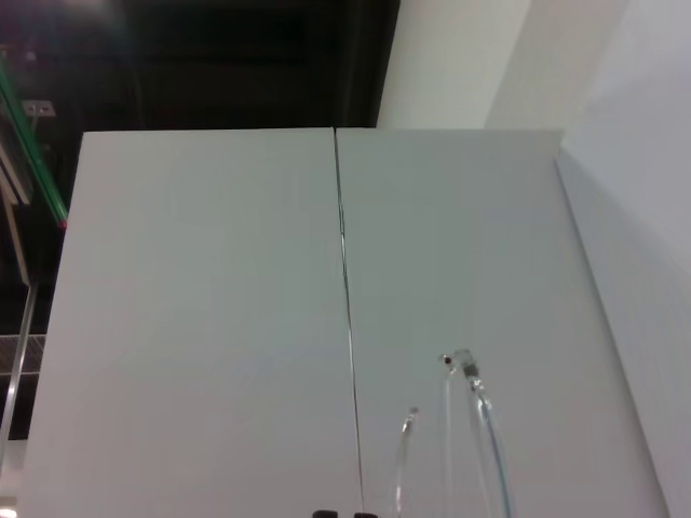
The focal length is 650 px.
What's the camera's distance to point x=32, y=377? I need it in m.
3.598 m
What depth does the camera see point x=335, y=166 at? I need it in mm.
928 mm
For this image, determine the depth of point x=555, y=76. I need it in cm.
121.9 cm
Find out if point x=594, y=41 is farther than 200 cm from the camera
no
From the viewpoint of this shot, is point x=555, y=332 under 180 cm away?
yes
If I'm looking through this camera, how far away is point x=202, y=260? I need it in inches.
33.5 in
